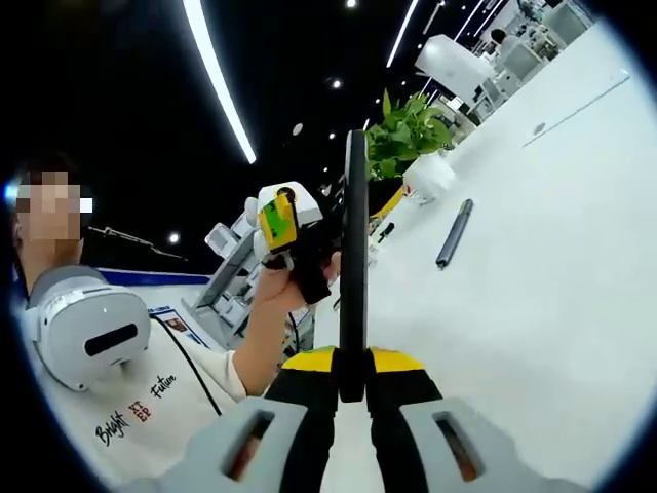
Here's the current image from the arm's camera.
Operator: Pixel (365, 405) vs pixel (262, 306): is the first one farther from the camera? (yes/no)
Robot: no
Operator: Distance of pixel (262, 306) relative to pixel (185, 277)? Round it. Tell me briefly.
Robot: Straight-line distance, pixel (185, 277) to pixel (262, 306): 307 centimeters.
Operator: Depth estimate for pixel (484, 358), please. Round it. Tell me briefly.
Robot: Seen from the camera, pixel (484, 358) lies at a depth of 12 centimeters.
Operator: depth of pixel (451, 307)
Round it. Tell me briefly.
Robot: The z-distance from the camera to pixel (451, 307) is 21 centimeters.
